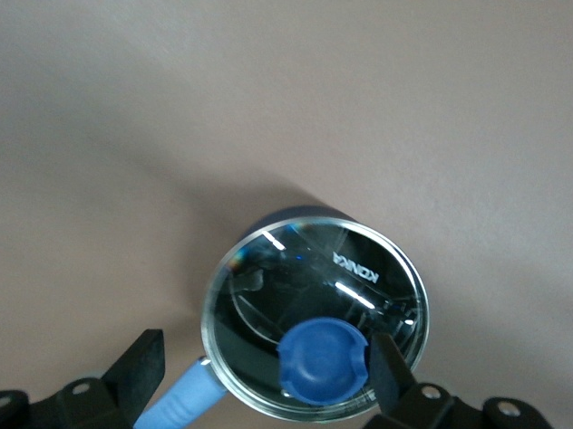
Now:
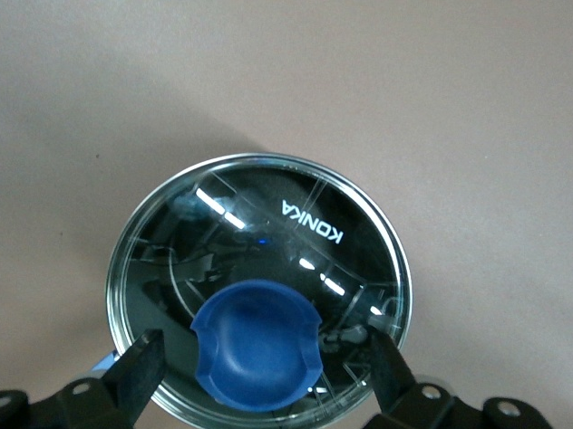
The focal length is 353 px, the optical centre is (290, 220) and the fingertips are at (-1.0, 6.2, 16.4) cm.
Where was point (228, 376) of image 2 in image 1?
[302, 382]
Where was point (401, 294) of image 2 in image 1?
[420, 306]
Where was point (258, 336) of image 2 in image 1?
[321, 355]
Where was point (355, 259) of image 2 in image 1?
[383, 282]
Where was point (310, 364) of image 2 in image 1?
[358, 372]
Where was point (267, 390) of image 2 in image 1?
[329, 390]
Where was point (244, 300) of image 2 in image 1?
[311, 332]
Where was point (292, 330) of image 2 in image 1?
[345, 350]
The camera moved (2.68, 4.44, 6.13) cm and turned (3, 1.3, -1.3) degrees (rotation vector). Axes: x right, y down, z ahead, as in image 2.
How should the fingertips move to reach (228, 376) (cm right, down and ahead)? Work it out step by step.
Same point in image 1: (302, 382)
Lens distortion: small
With the camera's turn undone = (302, 382) rotated by (-3, -1.3, 1.3) degrees = (290, 405)
Shift in x = 290 - 228 = 62 px
Pixels from centre = 290 - 290 = 0 px
Depth = (focal length * move right - pixels from centre * move ahead) / shift = (353 * 2.68 - 0 * 6.13) / 62 = (946.04 - 0) / 62 = 946.04 / 62 = 15.3 cm
Right of the camera = (x - centre x) * depth / focal length = (228 - 290) * 15.3 / 353 = -2.7 cm
Down from the camera = (y - centre y) * depth / focal length = (376 - 220) * 15.3 / 353 = 6.8 cm
From the fingertips = (right, down, depth) - fingertips = (-2.7, 6.8, 15.3) - (-1.0, 6.2, 16.4) = (-1.7, 0.6, -1.1) cm
Between the fingers? yes
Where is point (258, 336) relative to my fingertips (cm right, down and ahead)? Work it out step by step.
Same point in image 1: (321, 355)
Lens distortion: small
With the camera's turn undone = (321, 355) rotated by (-3, -1.3, 1.3) degrees = (310, 377)
Shift in x = 310 - 258 = 52 px
Pixels from centre = 310 - 290 = 20 px
Depth = (focal length * move right - pixels from centre * move ahead) / shift = (353 * 2.68 - 20 * 6.13) / 52 = (946.04 - 122.6) / 52 = 823.44 / 52 = 15.8 cm
Right of the camera = (x - centre x) * depth / focal length = (258 - 290) * 15.8 / 353 = -1.4 cm
Down from the camera = (y - centre y) * depth / focal length = (336 - 220) * 15.8 / 353 = 5.2 cm
From the fingertips = (right, down, depth) - fingertips = (-1.4, 5.2, 15.8) - (-1.0, 6.2, 16.4) = (-0.4, -1.0, -0.6) cm
Between the fingers? maybe
